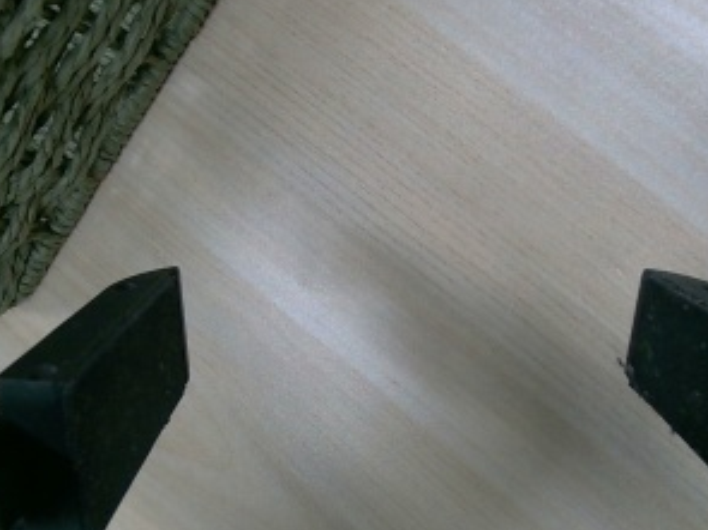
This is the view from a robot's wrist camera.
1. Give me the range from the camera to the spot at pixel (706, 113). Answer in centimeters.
11.9cm
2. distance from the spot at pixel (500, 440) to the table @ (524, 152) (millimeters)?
76mm
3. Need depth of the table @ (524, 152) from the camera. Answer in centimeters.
12.8cm
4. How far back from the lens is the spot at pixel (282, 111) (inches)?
5.4in
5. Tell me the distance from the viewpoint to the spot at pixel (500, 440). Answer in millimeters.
140mm
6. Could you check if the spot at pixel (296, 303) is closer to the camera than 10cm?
no
